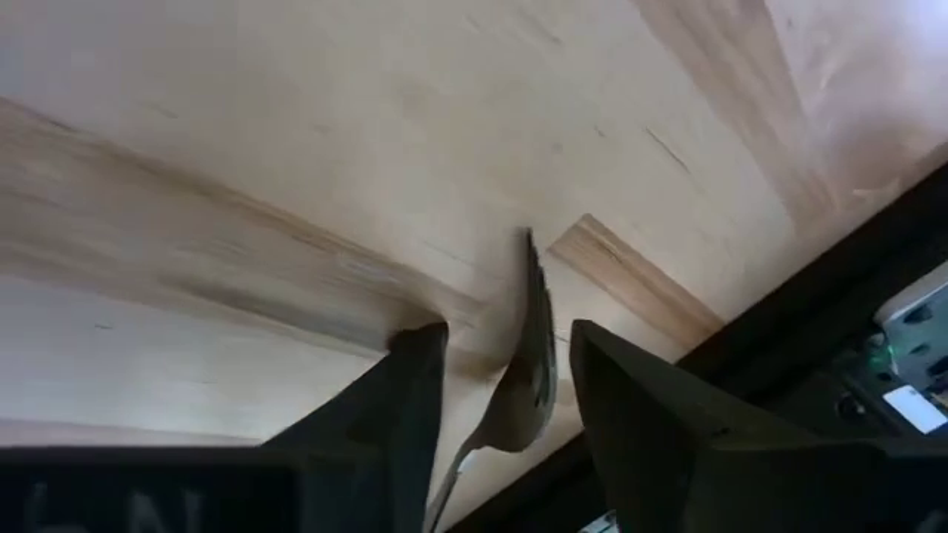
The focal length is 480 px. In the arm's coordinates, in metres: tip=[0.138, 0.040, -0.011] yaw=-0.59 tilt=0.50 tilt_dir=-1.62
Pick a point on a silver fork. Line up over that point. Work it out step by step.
Silver fork: pixel (520, 378)
Spot straight below the gripper: (517, 343)
Error right in the image ≈ -0.001 m
Error up in the image ≈ -0.004 m
Image right, in the arm's axes = (cos(yaw), sin(yaw)) = (cos(-0.59), sin(-0.59)) = (0.831, -0.556)
Image up, in the arm's axes = (-sin(yaw), cos(yaw)) = (0.556, 0.831)
Move = error right × image right + error up × image up = -0.001 × (0.831, -0.556) + (-0.004) × (0.556, 0.831) = (-0.003, -0.003) m
Goal = tip + move = (0.138, 0.040) + (-0.003, -0.003) = (0.135, 0.037) m
Length of the move = √((-0.003)² + (-0.003)²) = 0.004 m
Lined up before moving (within 0.02 m)? 0.004 < 0.02, so yes
